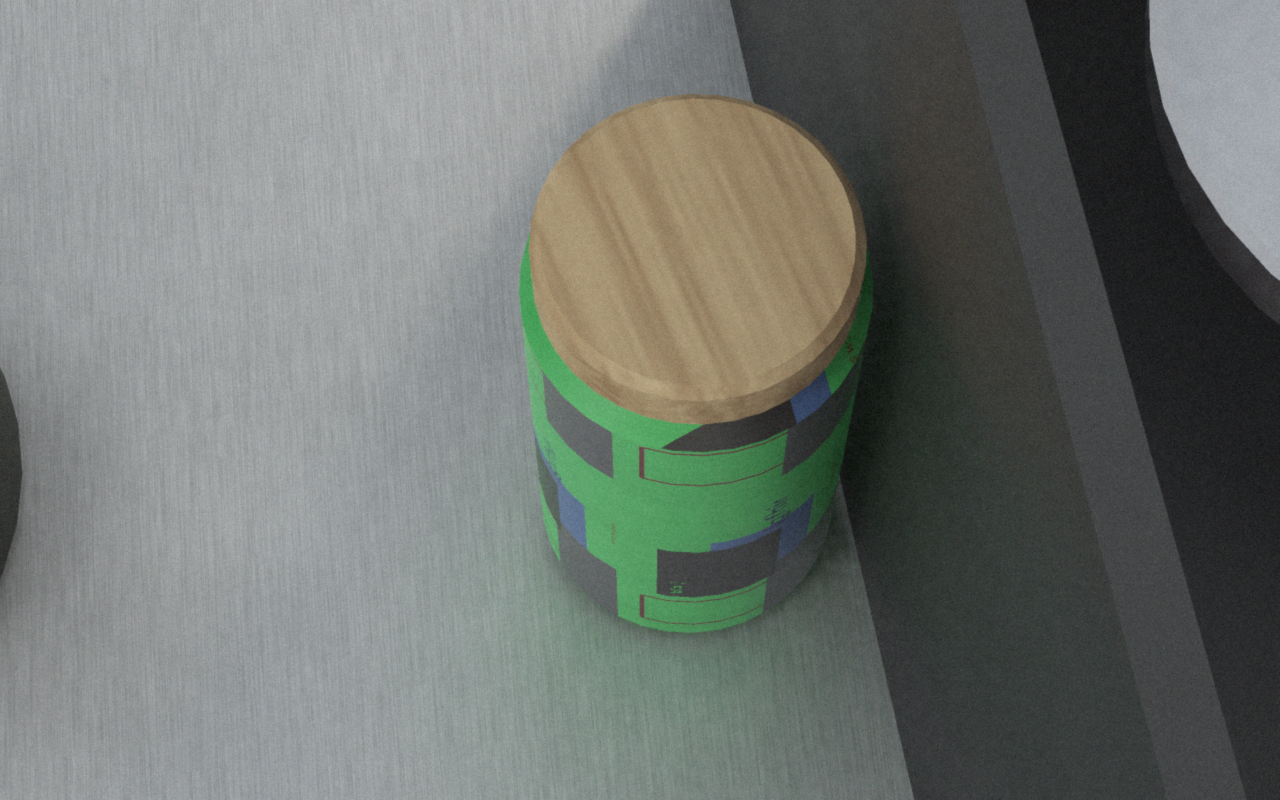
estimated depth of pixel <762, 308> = 18.0 inches
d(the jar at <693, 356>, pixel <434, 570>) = 5.8 inches
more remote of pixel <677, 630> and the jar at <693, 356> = pixel <677, 630>
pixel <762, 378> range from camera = 17.8 inches
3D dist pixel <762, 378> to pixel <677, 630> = 5.1 inches
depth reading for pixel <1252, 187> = 21.7 inches
